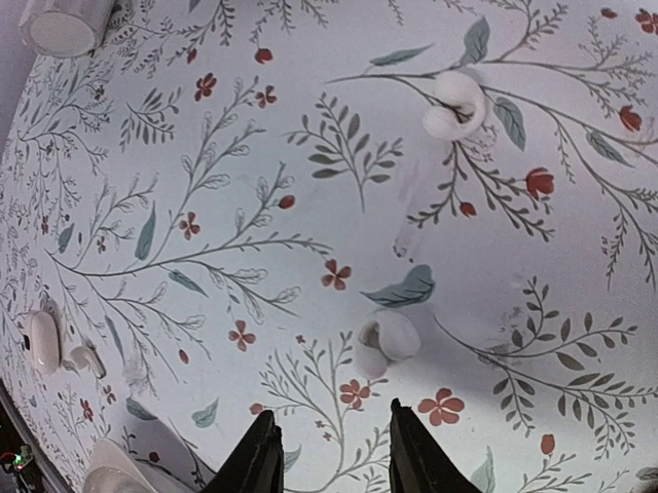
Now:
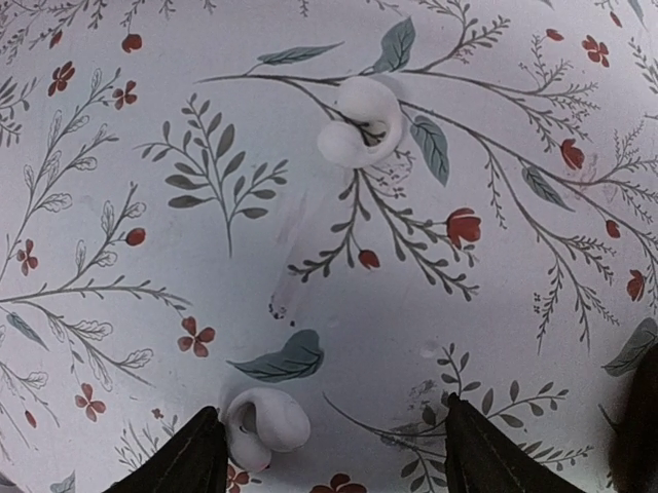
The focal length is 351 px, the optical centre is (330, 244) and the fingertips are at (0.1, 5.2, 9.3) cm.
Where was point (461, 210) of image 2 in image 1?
[537, 169]
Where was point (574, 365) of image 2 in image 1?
[641, 303]
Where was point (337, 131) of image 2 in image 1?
[437, 114]
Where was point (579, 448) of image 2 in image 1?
[649, 387]
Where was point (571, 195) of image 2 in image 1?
[630, 154]
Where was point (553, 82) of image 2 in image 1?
[610, 57]
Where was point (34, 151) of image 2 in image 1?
[189, 144]
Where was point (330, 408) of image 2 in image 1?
[439, 328]
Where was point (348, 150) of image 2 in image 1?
[446, 127]
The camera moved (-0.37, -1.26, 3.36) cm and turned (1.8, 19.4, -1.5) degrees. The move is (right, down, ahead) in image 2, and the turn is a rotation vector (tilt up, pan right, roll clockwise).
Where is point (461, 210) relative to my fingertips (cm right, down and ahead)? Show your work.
Match in image 1: (537, 169)
Lens distortion: too large to triangulate
Depth ≈ 10.1 cm
Right of the camera ≈ 4.0 cm
Down from the camera ≈ -1.0 cm
Offset = (right, down, depth) - fingertips = (4.0, -1.0, 10.1) - (0.1, 5.2, 9.3) = (3.9, -6.2, 0.8) cm
Would the fingertips close on that exact spot? no
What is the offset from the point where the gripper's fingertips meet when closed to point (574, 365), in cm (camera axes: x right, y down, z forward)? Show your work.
Match in image 1: (641, 303)
Lens distortion: too large to triangulate
Depth ≈ 9.5 cm
Right of the camera ≈ 8.3 cm
Down from the camera ≈ 4.1 cm
Offset = (right, down, depth) - fingertips = (8.3, 4.1, 9.5) - (0.1, 5.2, 9.3) = (8.2, -1.1, 0.2) cm
Would the fingertips close on that exact spot? no
